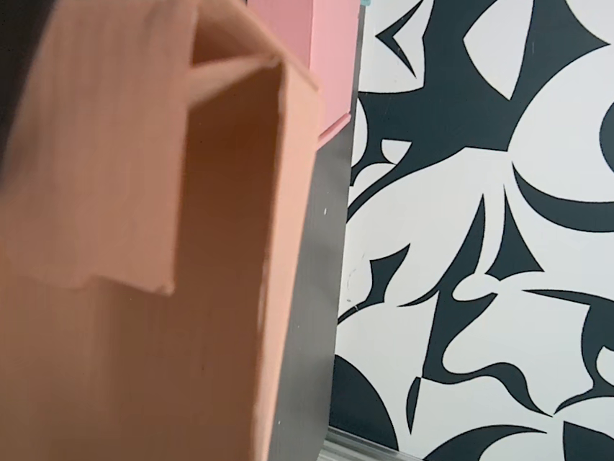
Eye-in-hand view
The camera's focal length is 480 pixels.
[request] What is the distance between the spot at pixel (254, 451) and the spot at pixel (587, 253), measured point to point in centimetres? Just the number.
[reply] 63.1
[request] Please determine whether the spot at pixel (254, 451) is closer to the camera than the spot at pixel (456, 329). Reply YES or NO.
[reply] YES
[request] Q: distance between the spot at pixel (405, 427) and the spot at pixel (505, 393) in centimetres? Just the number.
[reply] 16.0
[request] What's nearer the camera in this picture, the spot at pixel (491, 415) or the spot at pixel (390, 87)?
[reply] spot at pixel (390, 87)
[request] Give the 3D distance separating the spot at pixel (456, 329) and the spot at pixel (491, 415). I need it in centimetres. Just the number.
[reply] 13.5
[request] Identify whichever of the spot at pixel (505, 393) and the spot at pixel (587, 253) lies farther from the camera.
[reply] spot at pixel (505, 393)
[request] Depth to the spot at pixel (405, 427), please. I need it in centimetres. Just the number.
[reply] 78.7
